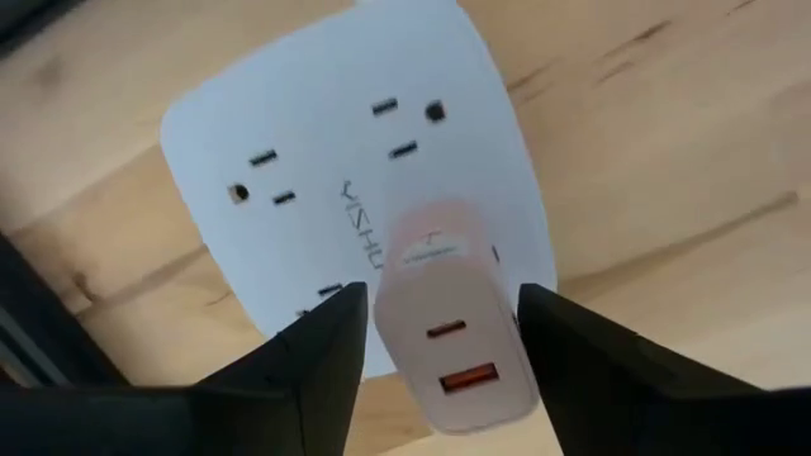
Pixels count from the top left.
Vertically, in the tool's frame, how far is it from the tool tip's line to the power strip @ <317, 165>, in cm? Number only. Count up as positive.
Answer:
+3.3
how far to the pale pink USB charger @ <442, 316> from the fingertips
In cm, please. Number only.
Answer:
2.6
Should the hand be moved left or right to match up with the power strip @ <317, 165>?
Answer:
left
Give the along-axis distance from the fingertip plane to the power strip @ <317, 165>. In cm, please. Number only.
Answer:
2.2
